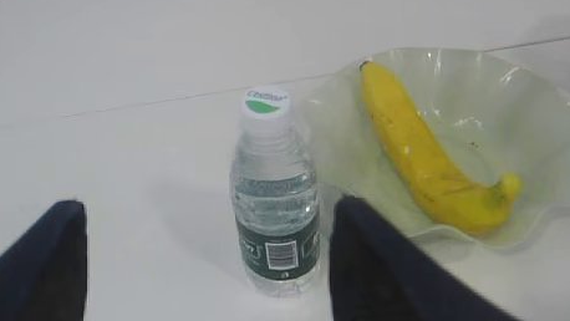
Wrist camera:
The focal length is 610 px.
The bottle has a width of 0.06 m.
